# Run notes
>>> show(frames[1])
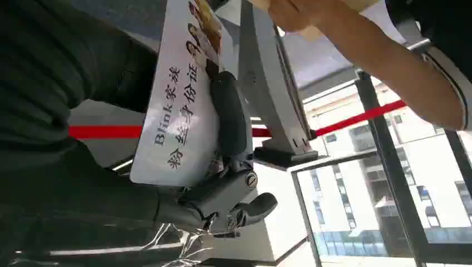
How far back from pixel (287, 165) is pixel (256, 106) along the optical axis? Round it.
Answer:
Approximately 0.3 m.
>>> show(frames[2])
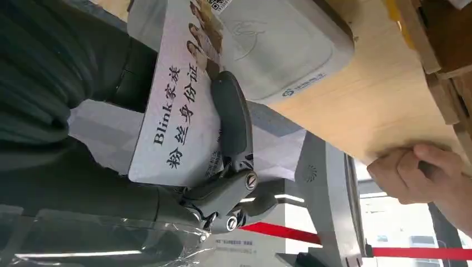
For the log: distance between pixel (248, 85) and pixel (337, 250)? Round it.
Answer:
Approximately 1.2 m.
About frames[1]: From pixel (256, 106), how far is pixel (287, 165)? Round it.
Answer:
Approximately 0.4 m.
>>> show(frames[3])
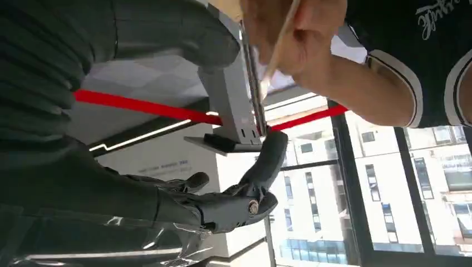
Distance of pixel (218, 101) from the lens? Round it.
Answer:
Approximately 1.4 m.
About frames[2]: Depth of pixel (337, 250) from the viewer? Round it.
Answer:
Approximately 1.1 m.
